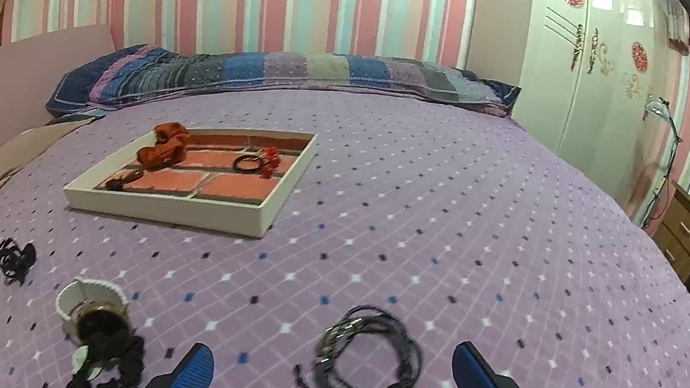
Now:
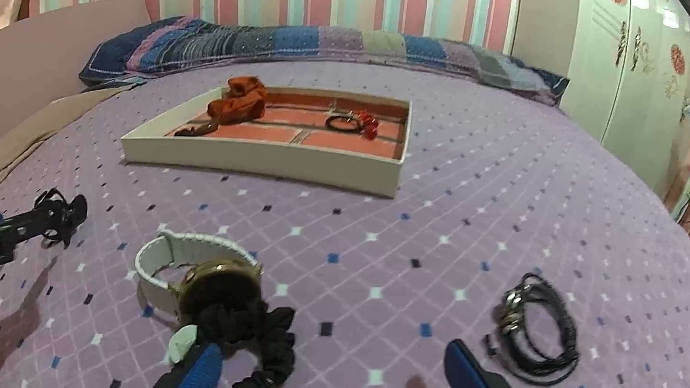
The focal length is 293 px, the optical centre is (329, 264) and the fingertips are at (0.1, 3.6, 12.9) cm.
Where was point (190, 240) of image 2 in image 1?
[92, 284]
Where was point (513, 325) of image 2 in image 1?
[324, 358]
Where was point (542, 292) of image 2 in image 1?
[382, 324]
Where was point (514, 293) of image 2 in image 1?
[336, 327]
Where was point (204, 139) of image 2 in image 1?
[120, 193]
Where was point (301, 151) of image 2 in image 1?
[185, 203]
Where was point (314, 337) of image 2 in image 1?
[161, 359]
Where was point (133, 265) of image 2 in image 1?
[56, 303]
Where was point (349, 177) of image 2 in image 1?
[223, 223]
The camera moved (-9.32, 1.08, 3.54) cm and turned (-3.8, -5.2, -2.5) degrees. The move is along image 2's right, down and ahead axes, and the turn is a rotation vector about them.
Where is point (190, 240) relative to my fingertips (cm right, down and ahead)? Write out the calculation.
In image 1: (92, 284)
Lens distortion: too large to triangulate
Depth by eye ≈ 16.5 cm
Right of the camera ≈ -8.5 cm
Down from the camera ≈ -1.5 cm
Offset = (right, down, depth) − fingertips = (-8.5, -1.5, 16.5) − (0.1, 3.6, 12.9) = (-8.6, -5.1, 3.6) cm
Between the fingers? no
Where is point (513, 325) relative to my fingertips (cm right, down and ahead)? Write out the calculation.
In image 1: (324, 358)
Lens distortion: too large to triangulate
Depth by eye ≈ 13.9 cm
Right of the camera ≈ 10.4 cm
Down from the camera ≈ 3.5 cm
Offset = (right, down, depth) − fingertips = (10.4, 3.5, 13.9) − (0.1, 3.6, 12.9) = (10.3, -0.1, 1.0) cm
Between the fingers? no
